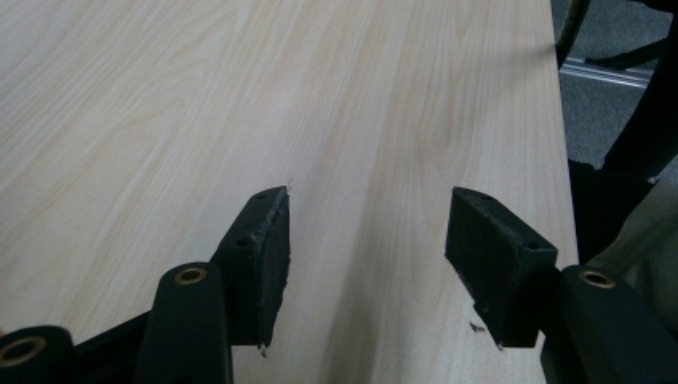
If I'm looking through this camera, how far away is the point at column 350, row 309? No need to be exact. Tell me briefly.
That's 152 mm.
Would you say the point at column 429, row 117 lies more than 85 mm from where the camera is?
yes
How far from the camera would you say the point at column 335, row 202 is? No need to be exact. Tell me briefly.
Maybe 179 mm.
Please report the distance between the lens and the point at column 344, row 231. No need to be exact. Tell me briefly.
It's roughly 171 mm from the lens.
